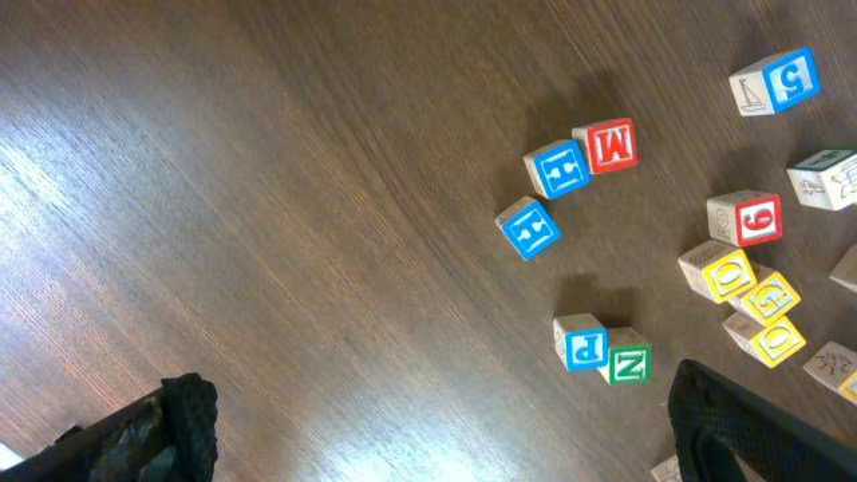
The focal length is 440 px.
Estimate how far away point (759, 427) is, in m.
0.066
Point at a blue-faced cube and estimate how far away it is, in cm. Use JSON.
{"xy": [528, 226], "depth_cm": 29.0}
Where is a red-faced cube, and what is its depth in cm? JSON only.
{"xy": [605, 138], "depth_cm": 27.6}
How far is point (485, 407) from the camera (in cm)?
35.5
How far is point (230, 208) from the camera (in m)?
0.317
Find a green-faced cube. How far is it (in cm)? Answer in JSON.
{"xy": [626, 370], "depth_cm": 31.4}
